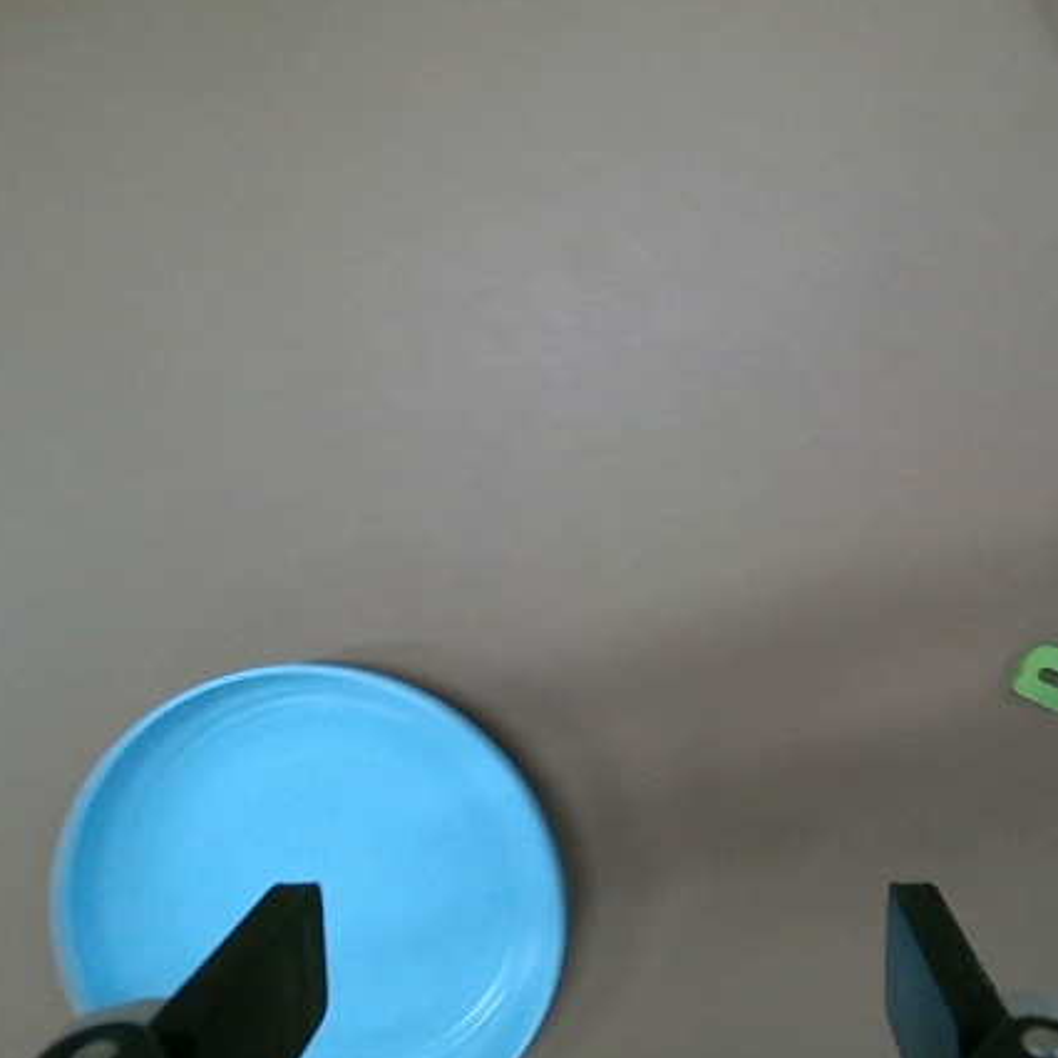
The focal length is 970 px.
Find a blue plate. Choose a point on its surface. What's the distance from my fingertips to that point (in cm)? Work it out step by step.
Where the fingertips would meet: at (608, 903), depth ≈ 16.4 cm
Blue plate: at (331, 776), depth ≈ 38.4 cm
Forward = object depth - fingertip depth = 38.4 - 16.4 = 22.0 cm
Right of the fingertips ≈ -12.5 cm
Down from the fingertips ≈ 3.2 cm
Distance = sqrt(forward^2 + right^2 + down^2) = sqrt(22.0^2 + (-12.5)^2 + 3.2^2) = 25.5 cm
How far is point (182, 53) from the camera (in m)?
0.369
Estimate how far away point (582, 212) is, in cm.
37.2
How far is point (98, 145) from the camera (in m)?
0.372
